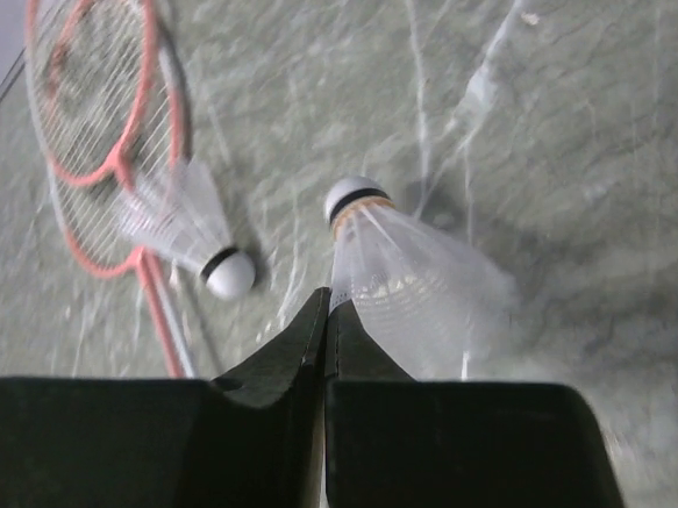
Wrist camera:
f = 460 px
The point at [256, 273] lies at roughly 27 cm from the camera.
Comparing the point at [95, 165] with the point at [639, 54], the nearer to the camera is the point at [639, 54].
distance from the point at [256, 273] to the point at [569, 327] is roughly 17 cm
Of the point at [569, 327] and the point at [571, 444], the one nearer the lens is the point at [571, 444].
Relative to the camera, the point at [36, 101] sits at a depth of 43 cm.
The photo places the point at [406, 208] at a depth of 21 cm.
